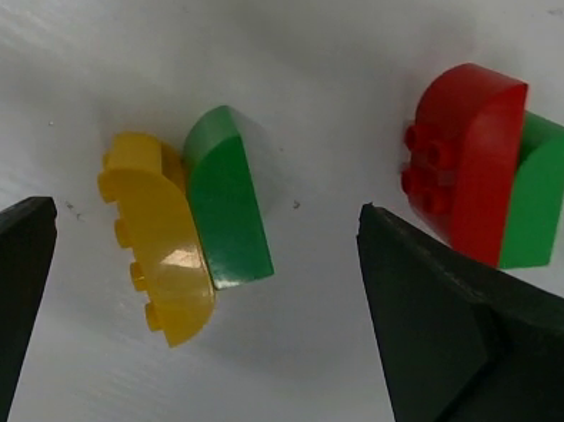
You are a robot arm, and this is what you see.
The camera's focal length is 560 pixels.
If I want a cropped picture showing the green brick at (547,141) without the green lego at (220,187), should I cut from the left or right side?
Answer:
left
Counting sideways only, which of the green brick at (547,141) or the green lego at (220,187) sits farther from the left side of the frame?
Answer:
the green brick
